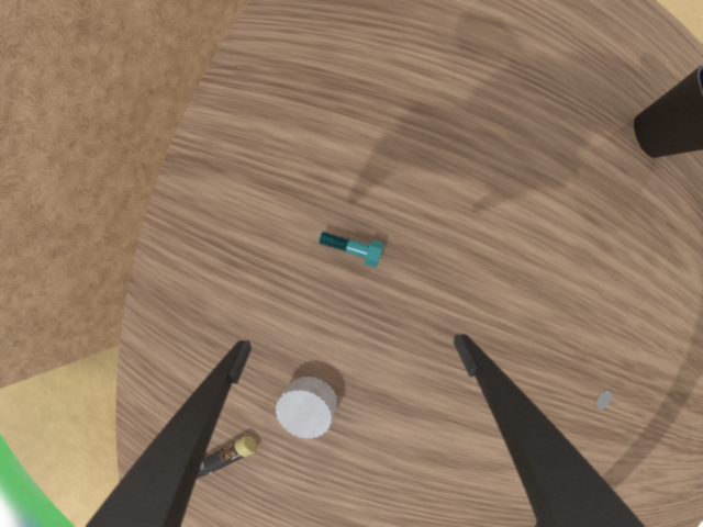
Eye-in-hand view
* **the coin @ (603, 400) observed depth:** 20 centimetres
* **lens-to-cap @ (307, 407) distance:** 20 centimetres
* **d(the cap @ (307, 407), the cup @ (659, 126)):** 37 centimetres
